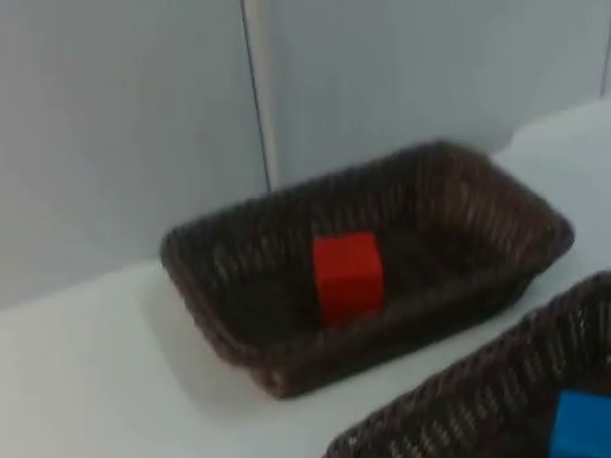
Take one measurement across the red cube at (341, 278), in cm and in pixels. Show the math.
Real size: about 5.0 cm
Endpoints: (317, 282), (382, 272)
Size in the image = sqrt((382 - 317)^2 + (282 - 272)^2) = 66 px
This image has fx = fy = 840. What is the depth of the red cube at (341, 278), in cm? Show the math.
Distance from the camera = focal length * real size / size in the image = 840 * 5.0 / 66 = 63.6 cm
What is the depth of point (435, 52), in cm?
79.9
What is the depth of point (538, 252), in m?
0.633
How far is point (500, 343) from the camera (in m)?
0.572
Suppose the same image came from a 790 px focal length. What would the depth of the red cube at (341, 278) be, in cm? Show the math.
Distance from the camera = focal length * real size / size in the image = 790 * 5.0 / 66 = 59.8 cm
